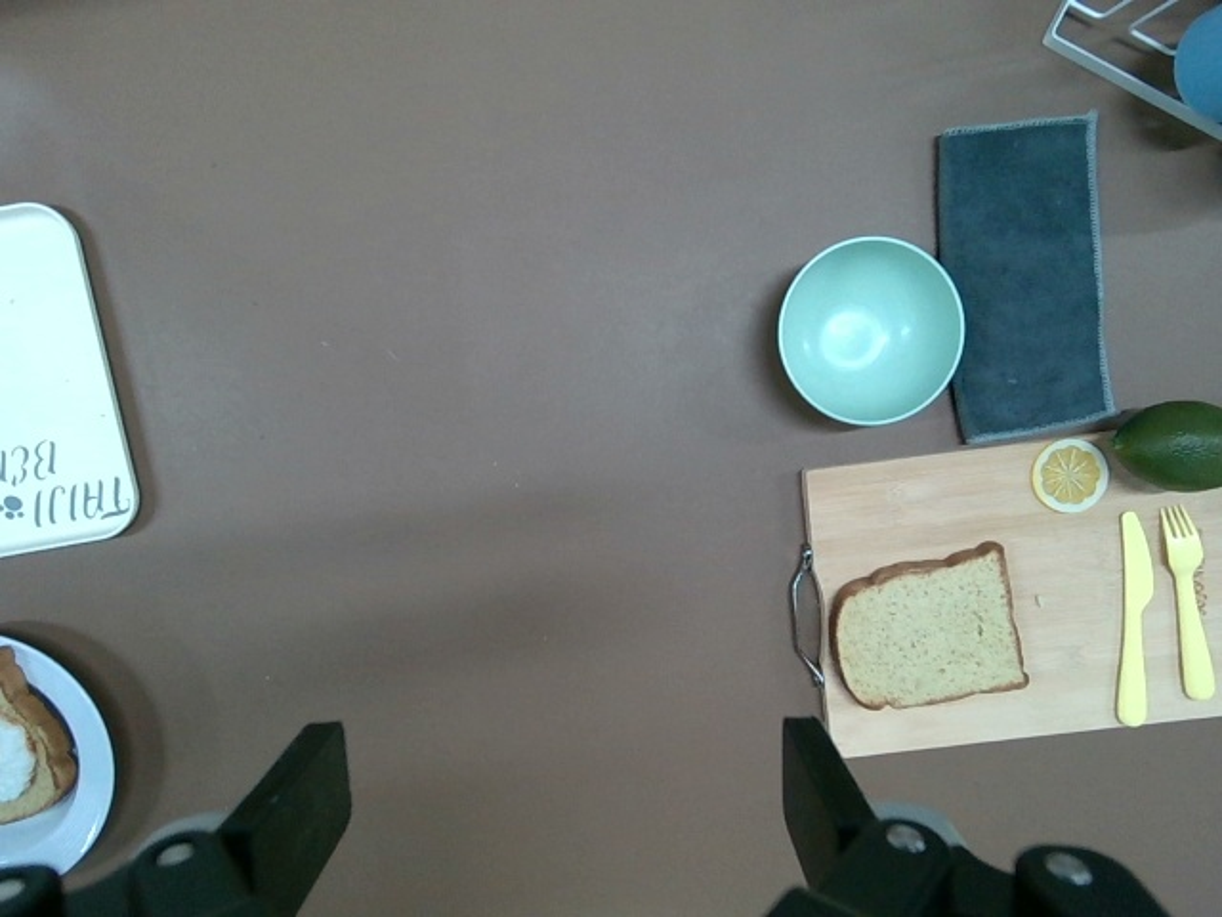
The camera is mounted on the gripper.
Should a centred tool travel away from or towards the right side of the frame to grab the plate @ (65, 463)? away from
Would a gripper nudging the bread @ (923, 631) straight to the image's closest side edge push it left or right? right
